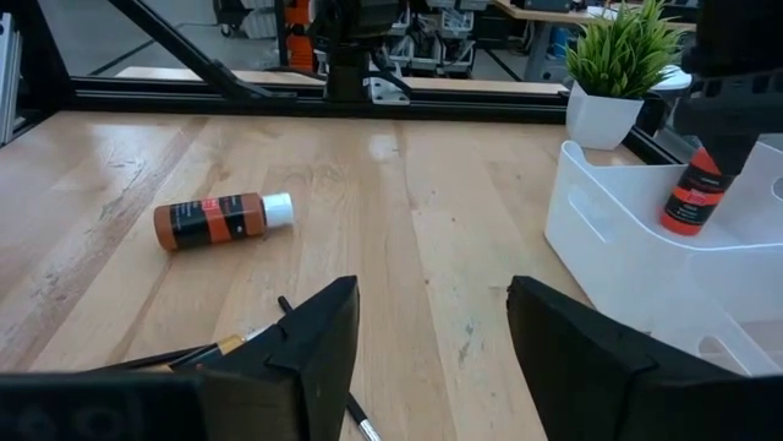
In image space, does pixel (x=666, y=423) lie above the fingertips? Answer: no
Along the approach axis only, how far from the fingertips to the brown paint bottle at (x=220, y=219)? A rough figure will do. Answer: about 7 inches
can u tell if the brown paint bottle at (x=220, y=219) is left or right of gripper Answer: left
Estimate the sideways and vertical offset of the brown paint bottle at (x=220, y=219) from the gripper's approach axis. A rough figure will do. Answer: 5 inches to the left, 2 inches down
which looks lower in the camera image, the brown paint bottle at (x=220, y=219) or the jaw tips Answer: the jaw tips
